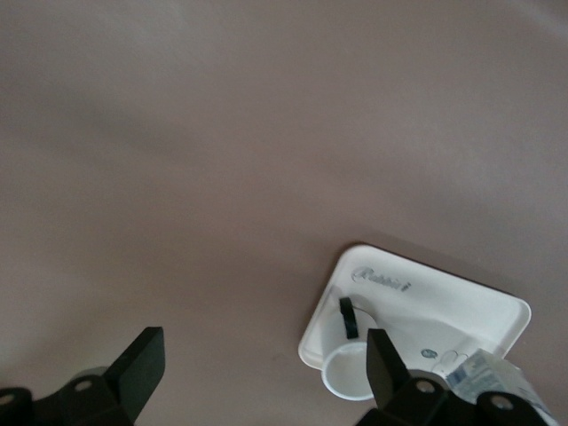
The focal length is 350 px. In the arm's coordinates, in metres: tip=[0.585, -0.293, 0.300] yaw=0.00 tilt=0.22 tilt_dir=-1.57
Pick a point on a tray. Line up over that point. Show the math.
Tray: at (426, 297)
Where the gripper would land: (278, 193)
Error right in the picture ≈ 0.213 m
Error up in the picture ≈ -0.160 m
Picture right, in the arm's axes = (cos(yaw), sin(yaw)) = (cos(0.00), sin(0.00)) = (1.000, 0.000)
Picture up, in the arm's axes = (-sin(yaw), cos(yaw)) = (0.000, 1.000)
Move = error right × picture right + error up × picture up = 0.213 × (1.000, 0.000) + (-0.160) × (0.000, 1.000) = (0.213, -0.160) m
New position = tip + move = (0.585, -0.293) + (0.213, -0.160) = (0.798, -0.453) m
Length of the move = √(0.213² + (-0.160)²) = 0.266 m
Lined up before moving (within 0.02 m)? 0.266 ≥ 0.02, so no
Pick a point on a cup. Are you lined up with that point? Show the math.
Cup: at (350, 377)
Where the gripper would land: (278, 193)
Error right in the picture ≈ 0.090 m
Error up in the picture ≈ -0.230 m
Picture right, in the arm's axes = (cos(yaw), sin(yaw)) = (cos(0.00), sin(0.00)) = (1.000, 0.000)
Picture up, in the arm's axes = (-sin(yaw), cos(yaw)) = (0.000, 1.000)
Move = error right × picture right + error up × picture up = 0.090 × (1.000, 0.000) + (-0.230) × (0.000, 1.000) = (0.090, -0.230) m
New position = tip + move = (0.585, -0.293) + (0.090, -0.230) = (0.675, -0.523) m
Length of the move = √(0.090² + (-0.230)²) = 0.247 m
Lined up (within 0.02 m)? 0.247 ≥ 0.02, so no
